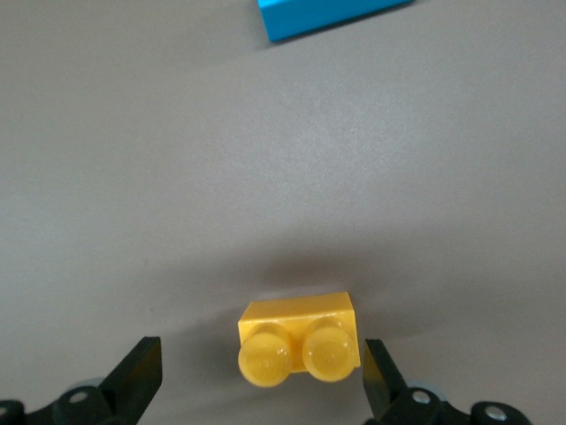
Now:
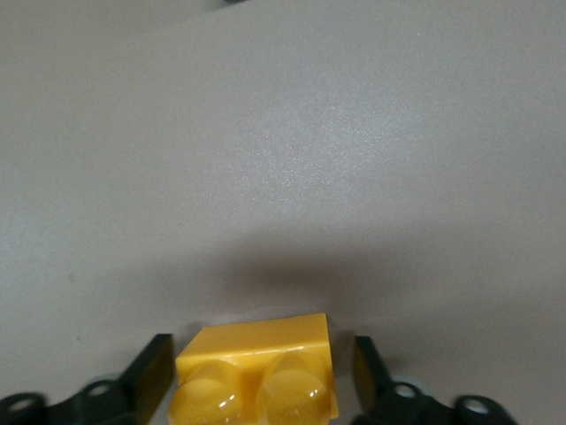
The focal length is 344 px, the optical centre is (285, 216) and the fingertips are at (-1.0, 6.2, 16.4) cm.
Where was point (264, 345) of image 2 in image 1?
[303, 312]
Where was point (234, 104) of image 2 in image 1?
[278, 126]
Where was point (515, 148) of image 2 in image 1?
[500, 164]
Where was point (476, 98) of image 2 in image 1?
[470, 124]
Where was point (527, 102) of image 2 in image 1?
[512, 127]
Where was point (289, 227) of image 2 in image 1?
[320, 224]
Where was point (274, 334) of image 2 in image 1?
[310, 305]
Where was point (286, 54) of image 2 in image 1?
[320, 85]
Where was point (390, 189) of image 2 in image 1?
[401, 194]
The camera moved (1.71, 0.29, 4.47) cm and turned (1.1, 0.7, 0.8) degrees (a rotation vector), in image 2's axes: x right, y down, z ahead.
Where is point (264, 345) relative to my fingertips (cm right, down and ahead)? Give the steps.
Same point in image 1: (303, 312)
Lens distortion: small
Corrected for the turn = (303, 312) rotated by (-1.1, -0.7, -0.8) degrees = (300, 319)
Disparity in x = 300 - 264 = 36 px
Pixels from centre = 300 - 285 = 15 px
Depth = (focal length * move right - pixels from centre * move ahead) / disparity = (344 * 1.71 - 15 * 4.47) / 36 = (588.24 - 67.05) / 36 = 521.19 / 36 = 14.5 cm
Right of the camera = (x - centre x) * depth / focal length = (264 - 285) * 14.5 / 344 = -0.9 cm
Down from the camera = (y - centre y) * depth / focal length = (345 - 216) * 14.5 / 344 = 5.4 cm
From the fingertips = (right, down, depth) - fingertips = (-0.9, 5.4, 14.5) - (-1.0, 6.2, 16.4) = (0.1, -0.8, -1.9) cm
Would the fingertips close on that exact spot? yes
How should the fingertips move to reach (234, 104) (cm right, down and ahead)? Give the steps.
Same point in image 1: (278, 126)
Lens distortion: small
Corrected for the turn = (278, 126) rotated by (-1.1, -0.7, -0.8) degrees = (273, 133)
Disparity in x = 273 - 234 = 39 px
Pixels from centre = 273 - 285 = -12 px
Depth = (focal length * move right - pixels from centre * move ahead) / disparity = (344 * 1.71 - (-12) * 4.47) / 39 = (588.24 - (-53.64)) / 39 = 641.88 / 39 = 16.5 cm
Right of the camera = (x - centre x) * depth / focal length = (234 - 285) * 16.5 / 344 = -2.4 cm
Down from the camera = (y - centre y) * depth / focal length = (104 - 216) * 16.5 / 344 = -5.4 cm
From the fingertips = (right, down, depth) - fingertips = (-2.4, -5.4, 16.5) - (-1.0, 6.2, 16.4) = (-1.4, -11.6, 0.1) cm
Would the fingertips close on that exact spot? no
